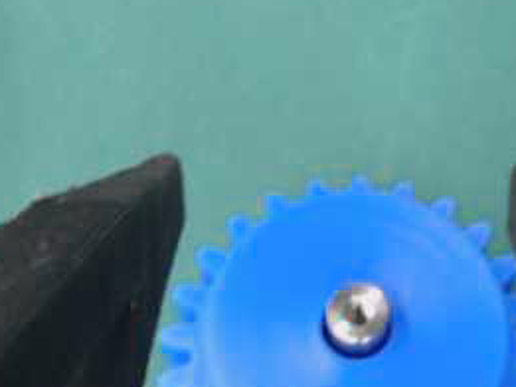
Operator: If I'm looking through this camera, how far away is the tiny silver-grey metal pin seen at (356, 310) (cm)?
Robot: It's roughly 24.7 cm from the lens.
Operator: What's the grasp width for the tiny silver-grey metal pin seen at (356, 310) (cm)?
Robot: It measures about 1.2 cm.
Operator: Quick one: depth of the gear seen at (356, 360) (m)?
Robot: Its depth is about 0.246 m.
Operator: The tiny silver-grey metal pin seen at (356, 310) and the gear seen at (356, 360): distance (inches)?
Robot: It comes to 0.4 in.
